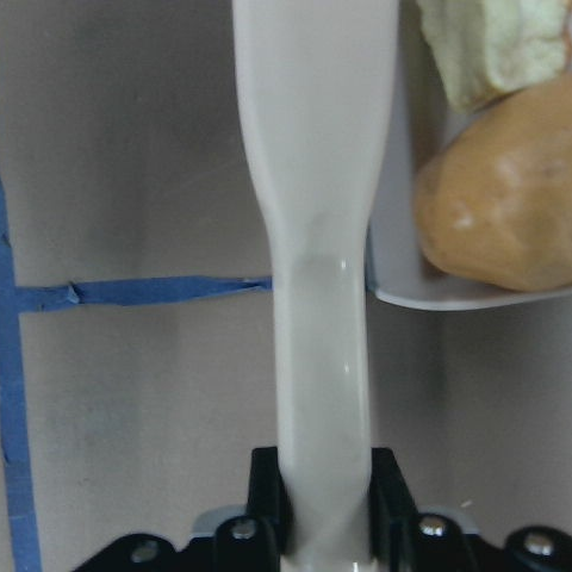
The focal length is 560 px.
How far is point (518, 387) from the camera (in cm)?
23.9
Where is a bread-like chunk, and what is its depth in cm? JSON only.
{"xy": [496, 48], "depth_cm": 17.5}
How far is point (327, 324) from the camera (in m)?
0.137
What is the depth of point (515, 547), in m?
0.104
